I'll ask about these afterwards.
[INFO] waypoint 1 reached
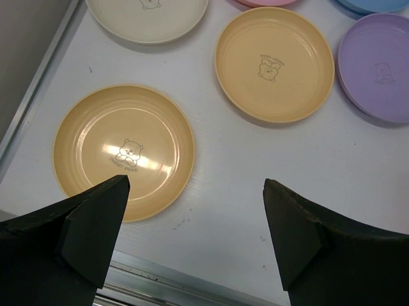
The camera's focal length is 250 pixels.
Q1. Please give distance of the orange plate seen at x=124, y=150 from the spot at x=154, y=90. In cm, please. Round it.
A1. roughly 10 cm

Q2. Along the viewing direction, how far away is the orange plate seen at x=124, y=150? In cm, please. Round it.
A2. roughly 37 cm

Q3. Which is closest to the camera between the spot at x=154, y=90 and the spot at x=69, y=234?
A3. the spot at x=69, y=234

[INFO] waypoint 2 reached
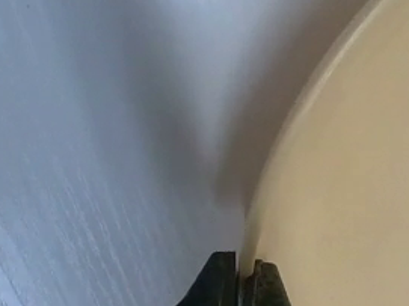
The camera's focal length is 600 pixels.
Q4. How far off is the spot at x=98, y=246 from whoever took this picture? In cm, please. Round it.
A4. roughly 16 cm

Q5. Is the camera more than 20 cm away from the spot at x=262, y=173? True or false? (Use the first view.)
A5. true

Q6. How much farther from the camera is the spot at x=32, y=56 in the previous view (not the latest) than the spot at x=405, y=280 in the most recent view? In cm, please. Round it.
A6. 21 cm

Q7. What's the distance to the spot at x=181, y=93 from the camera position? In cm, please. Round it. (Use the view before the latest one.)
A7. roughly 40 cm

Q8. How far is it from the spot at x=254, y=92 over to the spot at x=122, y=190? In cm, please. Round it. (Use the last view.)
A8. roughly 4 cm

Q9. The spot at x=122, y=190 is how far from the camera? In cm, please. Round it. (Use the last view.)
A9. roughly 15 cm

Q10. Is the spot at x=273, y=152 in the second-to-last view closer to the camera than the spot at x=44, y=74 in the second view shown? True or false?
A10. false

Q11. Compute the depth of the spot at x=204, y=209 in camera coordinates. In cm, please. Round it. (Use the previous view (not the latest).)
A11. roughly 38 cm

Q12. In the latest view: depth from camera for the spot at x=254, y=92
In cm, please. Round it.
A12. roughly 15 cm

